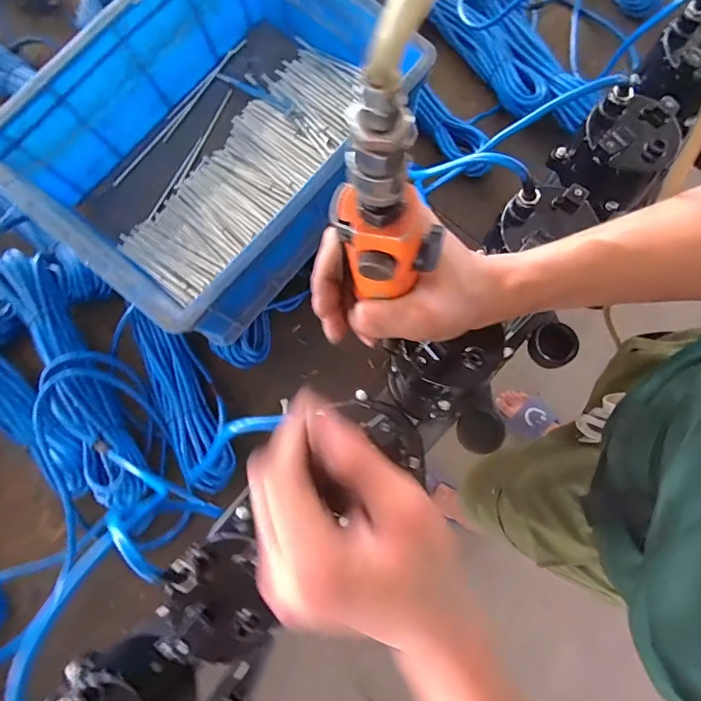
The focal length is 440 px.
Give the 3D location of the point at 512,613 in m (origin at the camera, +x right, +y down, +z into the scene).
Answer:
(0.406, 0.651, 1.080)

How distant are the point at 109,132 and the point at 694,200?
629 mm

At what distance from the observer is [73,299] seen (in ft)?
2.08

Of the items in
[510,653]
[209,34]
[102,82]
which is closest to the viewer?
[102,82]

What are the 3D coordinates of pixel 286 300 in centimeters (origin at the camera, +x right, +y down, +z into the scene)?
(-8.2, -6.7, 59.2)

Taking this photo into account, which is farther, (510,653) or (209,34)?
(510,653)

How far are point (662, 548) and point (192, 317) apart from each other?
0.42m

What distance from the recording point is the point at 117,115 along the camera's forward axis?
0.56 metres

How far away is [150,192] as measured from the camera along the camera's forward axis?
1.992ft

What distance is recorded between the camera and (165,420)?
57.5cm

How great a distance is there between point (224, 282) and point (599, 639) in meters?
1.22

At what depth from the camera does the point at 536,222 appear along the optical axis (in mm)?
361

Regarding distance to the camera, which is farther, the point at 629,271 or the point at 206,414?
the point at 206,414

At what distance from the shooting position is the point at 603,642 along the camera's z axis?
3.395 ft

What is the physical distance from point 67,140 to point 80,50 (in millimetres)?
100

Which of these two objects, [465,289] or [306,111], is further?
[306,111]

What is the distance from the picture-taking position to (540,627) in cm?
106.4

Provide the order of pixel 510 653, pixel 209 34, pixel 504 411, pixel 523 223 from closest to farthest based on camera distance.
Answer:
pixel 523 223 → pixel 209 34 → pixel 510 653 → pixel 504 411

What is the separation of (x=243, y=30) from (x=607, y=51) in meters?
0.55

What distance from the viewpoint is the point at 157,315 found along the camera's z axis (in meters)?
0.43

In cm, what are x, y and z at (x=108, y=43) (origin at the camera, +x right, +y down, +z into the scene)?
(-26.0, -33.5, 48.9)

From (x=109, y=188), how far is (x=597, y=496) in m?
0.70

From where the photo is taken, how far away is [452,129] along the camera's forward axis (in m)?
0.60
